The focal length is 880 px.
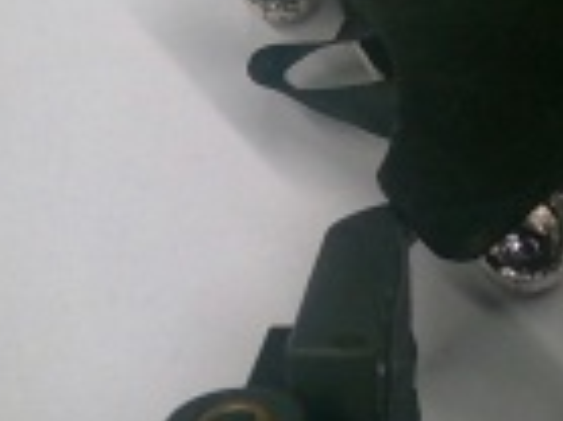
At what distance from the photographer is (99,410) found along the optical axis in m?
0.120

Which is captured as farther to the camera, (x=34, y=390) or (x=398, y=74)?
(x=34, y=390)

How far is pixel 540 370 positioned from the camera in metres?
0.107

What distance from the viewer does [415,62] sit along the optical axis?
0.328 ft

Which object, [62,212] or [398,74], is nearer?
[398,74]

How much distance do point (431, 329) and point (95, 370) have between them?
0.045 metres

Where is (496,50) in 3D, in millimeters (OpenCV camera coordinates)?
(25, -19, 100)

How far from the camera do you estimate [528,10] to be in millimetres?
104

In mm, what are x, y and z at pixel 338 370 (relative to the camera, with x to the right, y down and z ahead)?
(5, 12, 68)

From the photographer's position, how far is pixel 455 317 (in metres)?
0.112

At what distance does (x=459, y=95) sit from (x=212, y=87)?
0.174ft

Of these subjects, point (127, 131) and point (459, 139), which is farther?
point (127, 131)

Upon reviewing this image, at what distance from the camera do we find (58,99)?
14.2cm

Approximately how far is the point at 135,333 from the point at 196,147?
28 millimetres

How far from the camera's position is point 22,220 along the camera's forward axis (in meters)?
0.135

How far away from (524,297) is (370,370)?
5.0 cm

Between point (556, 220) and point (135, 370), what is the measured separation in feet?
0.192

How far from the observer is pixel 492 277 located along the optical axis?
11.3cm

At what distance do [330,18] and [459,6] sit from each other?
3.2 cm

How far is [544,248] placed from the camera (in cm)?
11.0

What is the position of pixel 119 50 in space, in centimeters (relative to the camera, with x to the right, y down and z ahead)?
(-2.4, -2.5, 14.4)
